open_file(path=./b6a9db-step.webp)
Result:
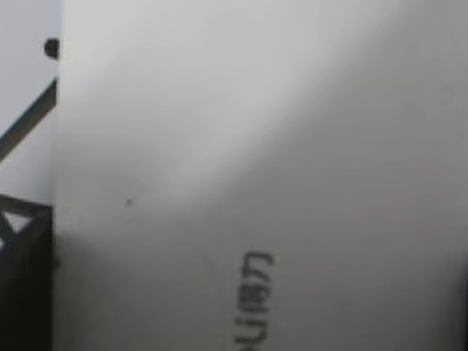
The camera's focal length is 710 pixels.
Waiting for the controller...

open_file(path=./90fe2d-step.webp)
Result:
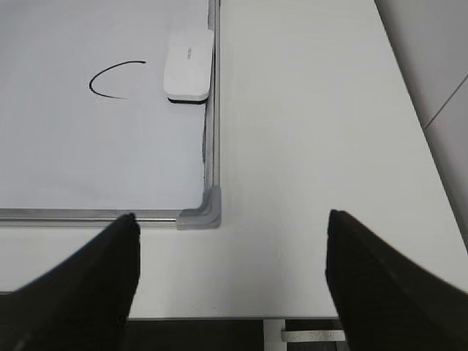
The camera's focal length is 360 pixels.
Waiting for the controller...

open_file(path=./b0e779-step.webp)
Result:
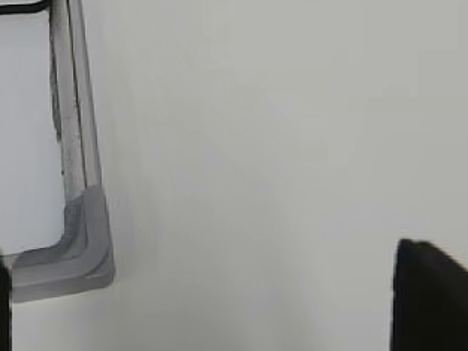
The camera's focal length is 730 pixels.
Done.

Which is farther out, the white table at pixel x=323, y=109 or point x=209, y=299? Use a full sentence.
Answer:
Of the pair the white table at pixel x=323, y=109 and point x=209, y=299, the one farther out is the white table at pixel x=323, y=109.
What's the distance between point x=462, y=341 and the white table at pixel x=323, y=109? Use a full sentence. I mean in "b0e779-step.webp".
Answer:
Point x=462, y=341 and the white table at pixel x=323, y=109 sit about 12.1 in from each other.
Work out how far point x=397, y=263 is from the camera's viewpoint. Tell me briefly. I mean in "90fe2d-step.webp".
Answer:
Measured from the camera, point x=397, y=263 is 3.4 in away.
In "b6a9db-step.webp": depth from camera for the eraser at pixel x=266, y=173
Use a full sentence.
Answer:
Seen from the camera, the eraser at pixel x=266, y=173 lies at a depth of 4.0 in.
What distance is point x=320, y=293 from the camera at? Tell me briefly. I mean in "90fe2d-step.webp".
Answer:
Point x=320, y=293 sits 13.8 in from the camera.
